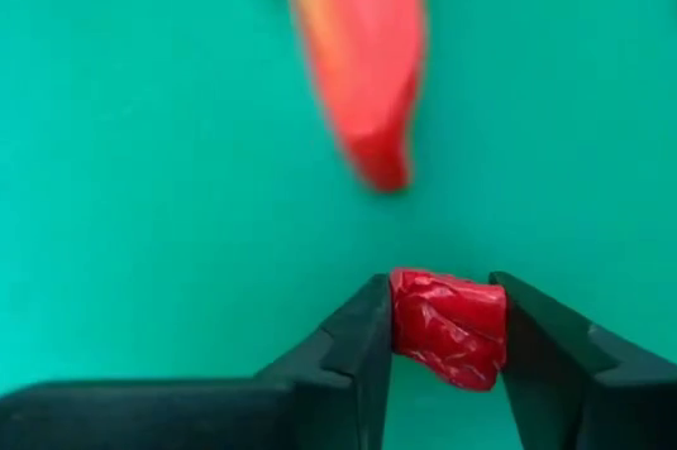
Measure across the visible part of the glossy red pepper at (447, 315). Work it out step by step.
Real size ≈ 2.3 cm
Edge pixels: (446, 379), (448, 275)
Size in the image = √((448 - 446)² + (379 - 275)²) = 104 px
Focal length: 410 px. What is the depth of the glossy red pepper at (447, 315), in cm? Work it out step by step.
Distance = focal length × real size / size in the image = 410 × 2.3 / 104 = 9.1 cm
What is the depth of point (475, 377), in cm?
9.0
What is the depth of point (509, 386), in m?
0.091
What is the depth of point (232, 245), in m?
0.122
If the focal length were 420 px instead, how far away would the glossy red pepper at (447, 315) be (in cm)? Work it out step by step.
Distance = focal length × real size / size in the image = 420 × 2.3 / 104 = 9.3 cm
